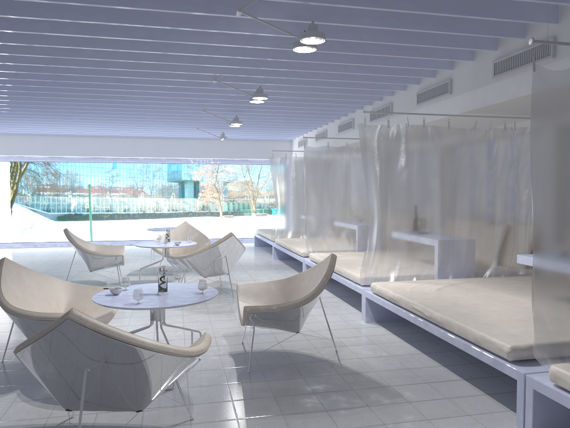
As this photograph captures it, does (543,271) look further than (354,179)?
No

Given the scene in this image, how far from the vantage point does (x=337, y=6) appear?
3609 millimetres

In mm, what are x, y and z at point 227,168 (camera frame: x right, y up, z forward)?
(-1537, 1237, 13299)

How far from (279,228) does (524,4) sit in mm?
5983

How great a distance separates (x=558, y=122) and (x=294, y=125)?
7.04 meters

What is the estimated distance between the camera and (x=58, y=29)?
12.6 feet

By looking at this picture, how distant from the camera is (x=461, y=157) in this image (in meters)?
4.87

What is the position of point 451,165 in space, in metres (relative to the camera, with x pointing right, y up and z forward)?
(1.63, 0.48, 4.83)

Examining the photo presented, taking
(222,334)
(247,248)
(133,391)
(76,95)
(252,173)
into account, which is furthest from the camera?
(252,173)

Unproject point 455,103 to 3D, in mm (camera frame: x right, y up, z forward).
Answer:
(1711, 1102, 4950)

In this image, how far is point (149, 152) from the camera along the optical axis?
11130 millimetres

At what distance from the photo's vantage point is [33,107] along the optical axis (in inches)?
289

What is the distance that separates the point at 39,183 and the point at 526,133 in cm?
1125

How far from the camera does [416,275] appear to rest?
481 centimetres

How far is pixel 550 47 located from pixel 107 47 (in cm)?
356

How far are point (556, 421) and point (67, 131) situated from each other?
9.92 metres

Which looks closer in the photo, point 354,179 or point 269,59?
point 269,59

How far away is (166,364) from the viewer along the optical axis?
218 centimetres

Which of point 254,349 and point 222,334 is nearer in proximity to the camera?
point 254,349

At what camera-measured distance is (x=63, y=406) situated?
2.28 meters

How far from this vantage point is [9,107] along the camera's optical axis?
7278mm

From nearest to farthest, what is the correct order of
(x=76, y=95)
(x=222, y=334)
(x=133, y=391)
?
(x=133, y=391) → (x=222, y=334) → (x=76, y=95)

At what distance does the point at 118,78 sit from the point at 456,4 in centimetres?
377
